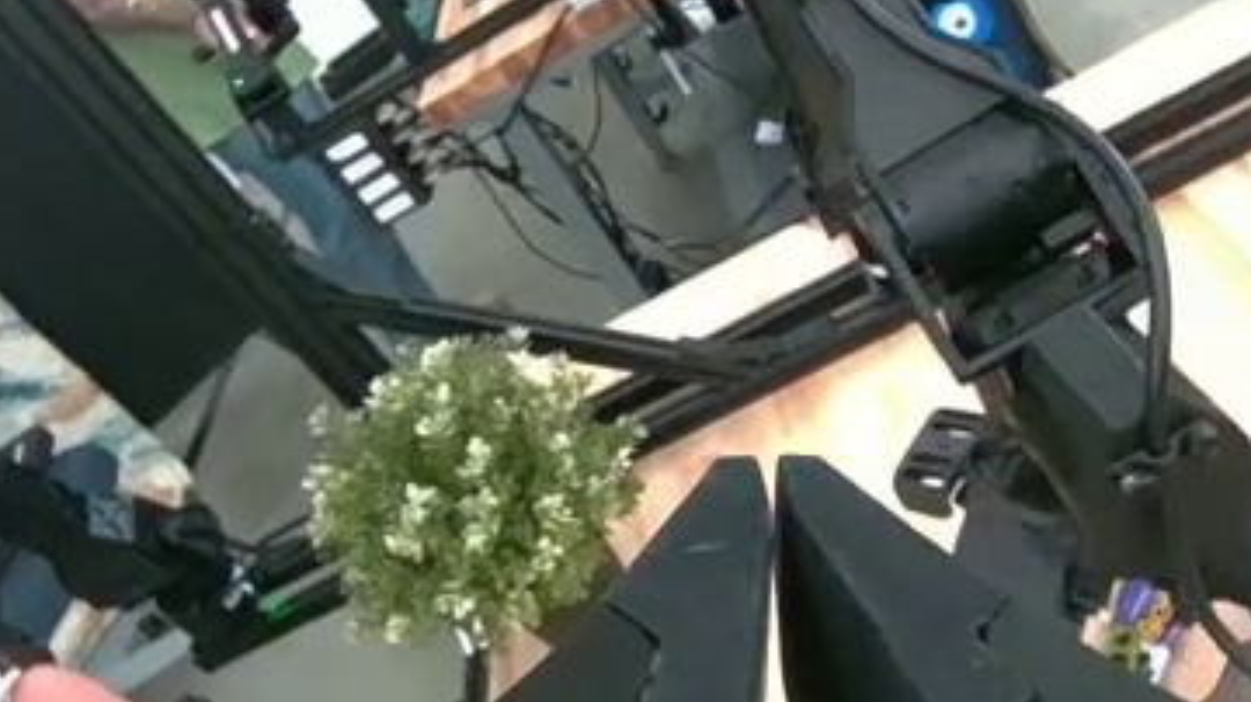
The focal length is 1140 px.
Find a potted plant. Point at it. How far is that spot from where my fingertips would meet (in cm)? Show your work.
Where the fingertips would meet: pixel (788, 512), depth ≈ 10.9 cm
Potted plant: pixel (474, 484), depth ≈ 57.8 cm
Forward = object depth - fingertip depth = 57.8 - 10.9 = 46.9 cm
Right of the fingertips ≈ -11.5 cm
Down from the fingertips ≈ 6.6 cm
Total distance = sqrt(forward^2 + right^2 + down^2) = sqrt(46.9^2 + (-11.5)^2 + 6.6^2) = 48.7 cm
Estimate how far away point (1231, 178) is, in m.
0.720
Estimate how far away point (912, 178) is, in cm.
37.9
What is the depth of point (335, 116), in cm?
185.9
